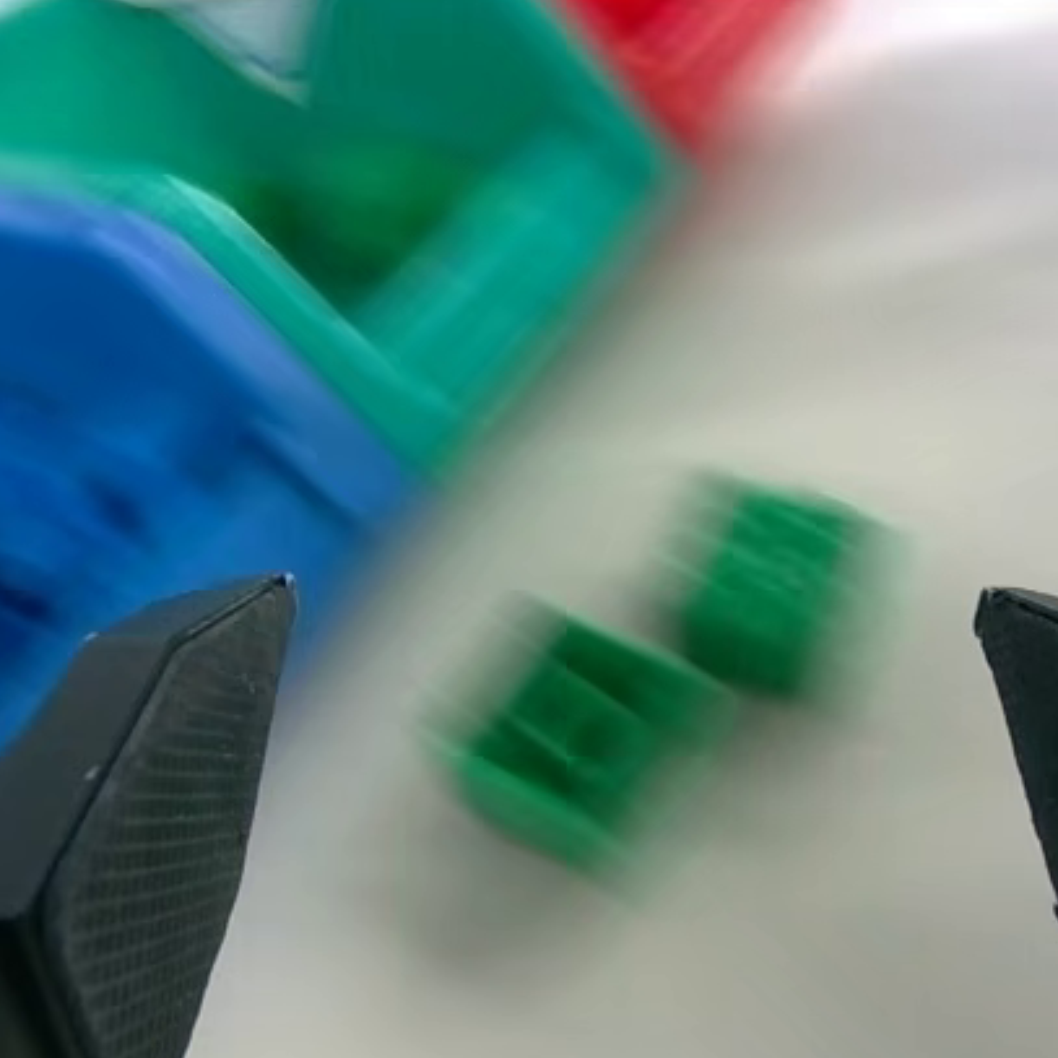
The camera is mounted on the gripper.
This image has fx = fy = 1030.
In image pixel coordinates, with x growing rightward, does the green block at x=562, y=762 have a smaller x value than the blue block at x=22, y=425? no
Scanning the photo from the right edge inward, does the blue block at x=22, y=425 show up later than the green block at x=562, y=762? yes
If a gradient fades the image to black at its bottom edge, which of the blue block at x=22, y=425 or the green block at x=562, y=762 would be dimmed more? the green block
